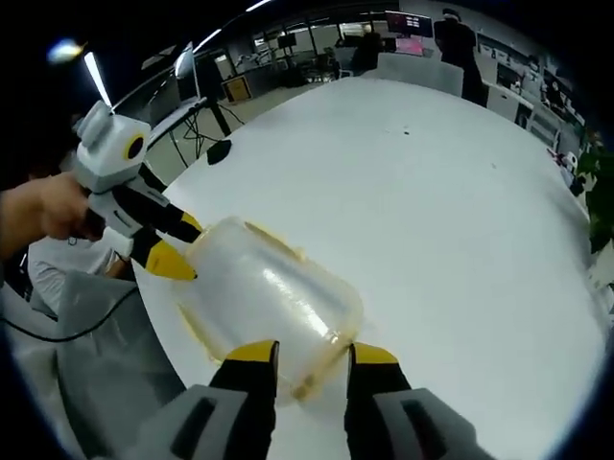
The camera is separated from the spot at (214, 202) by 35 cm.
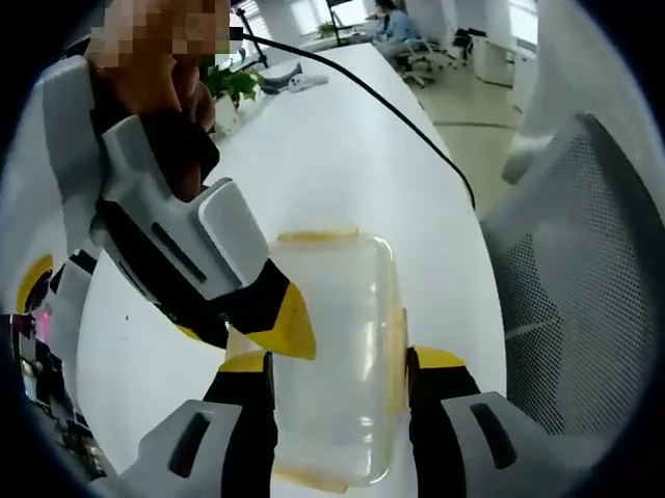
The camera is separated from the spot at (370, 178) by 28 cm.
